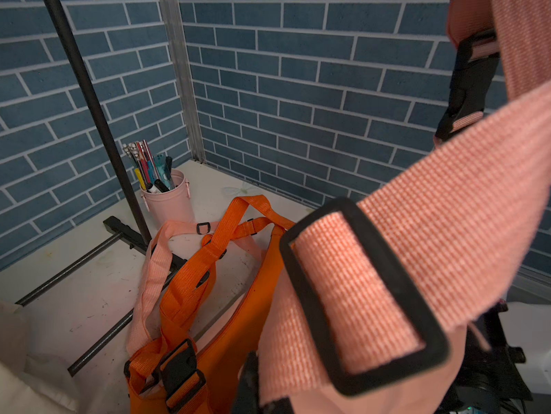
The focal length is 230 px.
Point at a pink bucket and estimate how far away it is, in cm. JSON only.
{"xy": [169, 206], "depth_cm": 48.5}
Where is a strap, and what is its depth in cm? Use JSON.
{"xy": [457, 214], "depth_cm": 5.8}
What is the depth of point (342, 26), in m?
0.416
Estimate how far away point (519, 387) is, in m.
0.226
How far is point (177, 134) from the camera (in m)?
0.760
